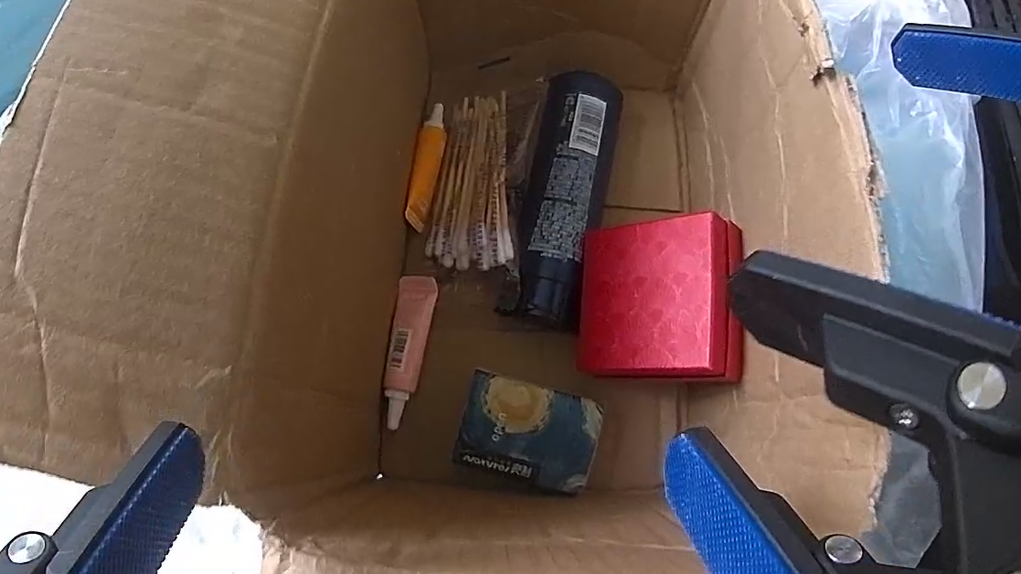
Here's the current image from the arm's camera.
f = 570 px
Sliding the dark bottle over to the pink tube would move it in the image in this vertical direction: down.
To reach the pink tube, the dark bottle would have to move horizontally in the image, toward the left.
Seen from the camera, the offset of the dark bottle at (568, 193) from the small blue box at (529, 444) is 2.2 centimeters to the right, 11.6 centimeters up and 2.4 centimeters forward.
